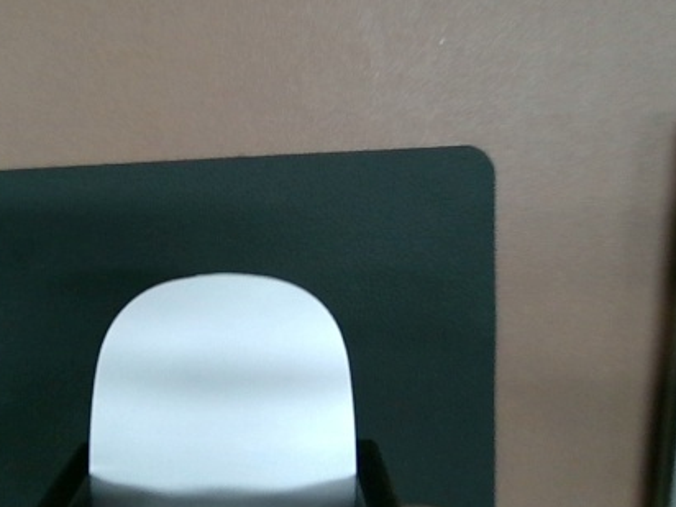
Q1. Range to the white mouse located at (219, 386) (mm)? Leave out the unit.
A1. 136

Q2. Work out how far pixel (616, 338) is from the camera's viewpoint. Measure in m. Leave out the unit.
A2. 0.241

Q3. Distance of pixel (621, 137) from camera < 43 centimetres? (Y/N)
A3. Y

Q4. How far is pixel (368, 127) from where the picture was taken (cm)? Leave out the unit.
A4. 21.3

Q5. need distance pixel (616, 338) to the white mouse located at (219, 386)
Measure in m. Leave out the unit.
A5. 0.163

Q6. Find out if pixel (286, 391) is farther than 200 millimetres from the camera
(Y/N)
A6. N

